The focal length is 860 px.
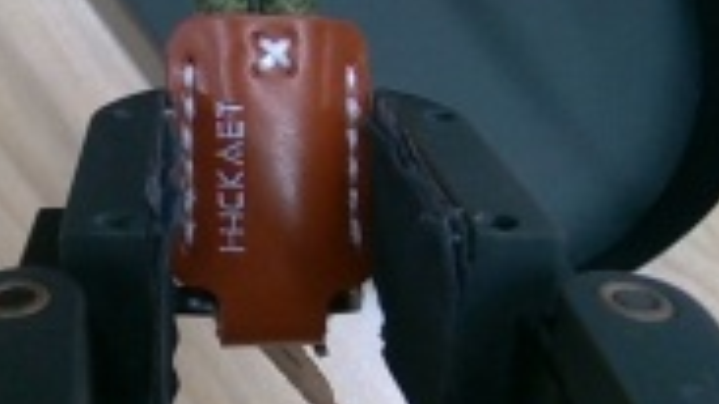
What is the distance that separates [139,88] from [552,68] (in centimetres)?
12.4

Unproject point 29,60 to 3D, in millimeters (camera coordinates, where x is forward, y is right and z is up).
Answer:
(236, -96, 41)

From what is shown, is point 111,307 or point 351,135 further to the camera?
point 351,135

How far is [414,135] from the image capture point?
95 millimetres

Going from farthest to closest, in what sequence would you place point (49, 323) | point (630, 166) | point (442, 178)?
1. point (630, 166)
2. point (442, 178)
3. point (49, 323)

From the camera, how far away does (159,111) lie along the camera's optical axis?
0.323ft

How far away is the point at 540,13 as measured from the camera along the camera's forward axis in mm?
268

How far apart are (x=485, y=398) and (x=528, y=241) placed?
1.6 centimetres

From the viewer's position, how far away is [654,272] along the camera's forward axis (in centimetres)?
27.5

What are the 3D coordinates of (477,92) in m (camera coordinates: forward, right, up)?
(0.263, 0.034, 0.033)

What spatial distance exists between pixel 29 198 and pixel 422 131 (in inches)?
6.82

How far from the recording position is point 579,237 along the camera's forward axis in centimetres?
26.7

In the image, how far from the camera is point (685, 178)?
0.871 feet

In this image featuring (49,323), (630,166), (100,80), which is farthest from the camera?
(630,166)

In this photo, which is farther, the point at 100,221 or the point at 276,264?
the point at 276,264

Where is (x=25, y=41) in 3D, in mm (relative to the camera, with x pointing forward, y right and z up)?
(236, -98, 47)

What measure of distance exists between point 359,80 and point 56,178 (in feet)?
0.520

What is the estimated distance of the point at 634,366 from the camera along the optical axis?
0.068 metres

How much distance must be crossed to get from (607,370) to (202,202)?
0.160 ft

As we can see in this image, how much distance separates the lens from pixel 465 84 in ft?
0.862

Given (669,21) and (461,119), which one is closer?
(461,119)

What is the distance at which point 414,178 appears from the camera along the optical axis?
0.089 metres
